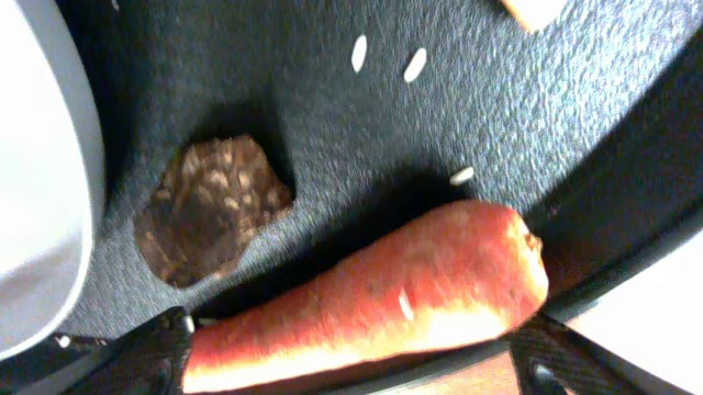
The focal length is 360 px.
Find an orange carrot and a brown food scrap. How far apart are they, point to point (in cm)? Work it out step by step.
Orange carrot: at (374, 296), depth ≈ 8.3 cm
Brown food scrap: at (214, 209), depth ≈ 7.8 cm
Difference in the image plane ≈ 4.1 cm
Depth difference = 8.3 - 7.8 = 0.5 cm
Total distance = √(difference in the image plane² + depth difference²) = √(4.1² + 0.5²) = 4.1 cm
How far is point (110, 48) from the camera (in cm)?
7.8
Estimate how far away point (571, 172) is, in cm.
9.1
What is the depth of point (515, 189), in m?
0.094
